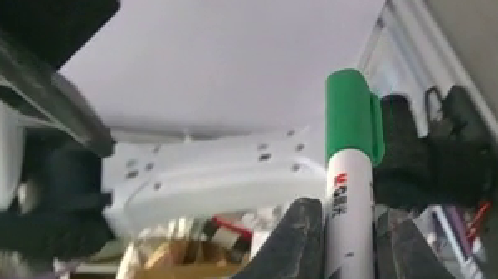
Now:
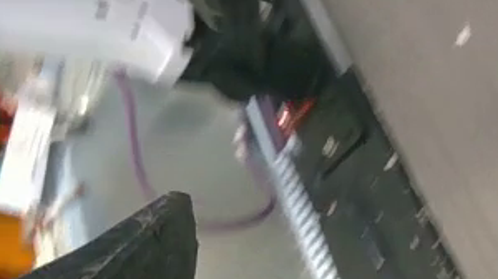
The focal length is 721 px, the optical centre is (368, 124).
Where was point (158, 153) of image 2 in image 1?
hidden
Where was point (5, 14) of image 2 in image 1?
[187, 170]
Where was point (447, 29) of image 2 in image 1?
out of view
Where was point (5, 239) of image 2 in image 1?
out of view
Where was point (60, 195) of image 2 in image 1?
out of view
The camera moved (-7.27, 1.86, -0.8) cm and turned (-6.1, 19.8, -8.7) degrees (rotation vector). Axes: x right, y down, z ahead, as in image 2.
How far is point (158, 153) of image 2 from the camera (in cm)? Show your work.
Match in image 1: hidden, so can't triangulate
Estimated depth ≈ 83.5 cm
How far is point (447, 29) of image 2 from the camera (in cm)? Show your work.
Match in image 1: out of view, so can't triangulate
Estimated depth ≈ 57.9 cm
